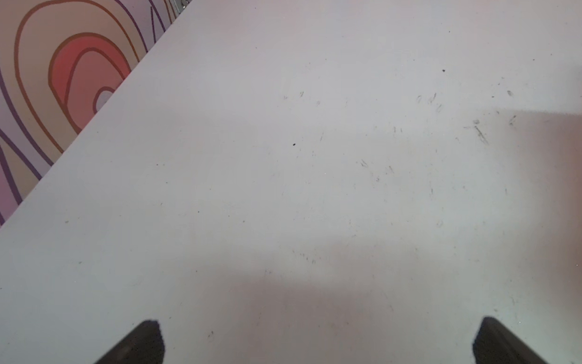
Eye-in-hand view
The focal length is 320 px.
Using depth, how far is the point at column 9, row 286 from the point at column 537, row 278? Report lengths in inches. Roughly 11.6 in.
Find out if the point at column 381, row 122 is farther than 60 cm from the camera No.
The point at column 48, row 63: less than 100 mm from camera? No.
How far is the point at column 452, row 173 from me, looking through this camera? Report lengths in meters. Roughly 0.200 m.
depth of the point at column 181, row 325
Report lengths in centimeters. Roughly 17.3 cm.
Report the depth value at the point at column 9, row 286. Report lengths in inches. Roughly 7.9 in.
